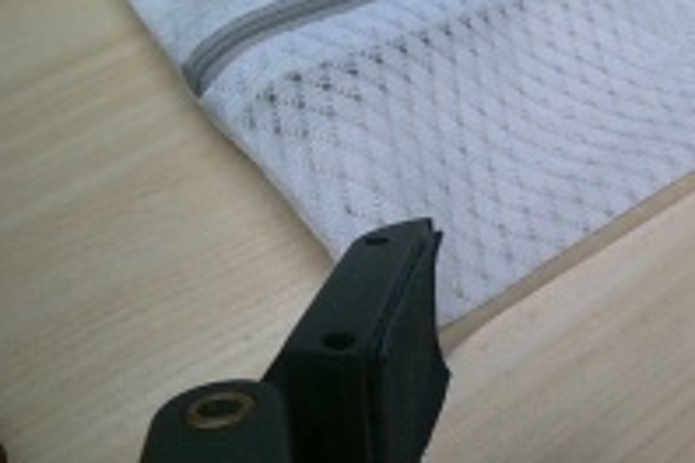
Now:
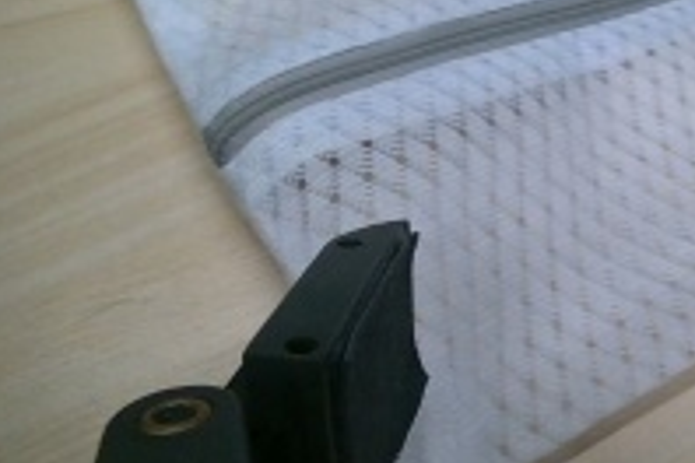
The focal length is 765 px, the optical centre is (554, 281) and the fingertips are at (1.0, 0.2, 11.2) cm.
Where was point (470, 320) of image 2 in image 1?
[422, 193]
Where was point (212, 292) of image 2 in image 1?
[204, 198]
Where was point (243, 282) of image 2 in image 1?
[230, 188]
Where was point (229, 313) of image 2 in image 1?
[221, 214]
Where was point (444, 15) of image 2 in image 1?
out of view
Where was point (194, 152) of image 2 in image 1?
[176, 90]
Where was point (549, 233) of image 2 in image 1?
[483, 128]
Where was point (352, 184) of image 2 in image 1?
[314, 93]
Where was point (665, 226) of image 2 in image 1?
[581, 119]
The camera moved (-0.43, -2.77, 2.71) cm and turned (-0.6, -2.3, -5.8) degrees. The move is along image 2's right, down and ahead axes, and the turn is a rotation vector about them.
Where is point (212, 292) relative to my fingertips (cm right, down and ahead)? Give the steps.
Match in image 1: (204, 198)
Lens distortion: small
With the camera's turn undone = (204, 198) rotated by (0.6, 2.3, 5.8) degrees = (250, 158)
Shift in y = 158 - 292 = -134 px
Pixels from centre = 158 - 281 = -123 px
Depth = (focal length · move down - pixels from centre · move ahead) / shift = (765 · (-2.77) - (-123) · 2.71) / (-134) = (-2119.05 - (-333.33)) / (-134) = -1785.72 / (-134) = 13.3 cm
Right of the camera = (x - centre x) · depth / focal length = (212 - 554) · 13.3 / 765 = -5.9 cm
Down from the camera = (y - centre y) · depth / focal length = (292 - 281) · 13.3 / 765 = 0.2 cm
From the fingertips = (right, down, depth) - fingertips = (-5.9, 0.2, 13.3) - (1.0, 0.2, 11.2) = (-6.9, 0.0, 2.1) cm
Between the fingers? no
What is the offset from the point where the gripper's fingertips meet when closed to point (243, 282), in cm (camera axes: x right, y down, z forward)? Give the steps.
Match in image 1: (230, 188)
Lens distortion: small
With the camera's turn undone = (230, 188) rotated by (0.6, 2.3, 5.8) degrees = (276, 151)
Shift in y = 151 - 282 = -131 px
Pixels from centre = 151 - 281 = -130 px
Depth = (focal length · move down - pixels from centre · move ahead) / shift = (765 · (-2.77) - (-130) · 2.71) / (-131) = (-2119.05 - (-352.3)) / (-131) = -1766.75 / (-131) = 13.5 cm
Right of the camera = (x - centre x) · depth / focal length = (243 - 554) · 13.5 / 765 = -5.5 cm
Down from the camera = (y - centre y) · depth / focal length = (282 - 281) · 13.5 / 765 = 0.0 cm
From the fingertips = (right, down, depth) - fingertips = (-5.5, 0.0, 13.5) - (1.0, 0.2, 11.2) = (-6.5, -0.2, 2.3) cm
Between the fingers? no
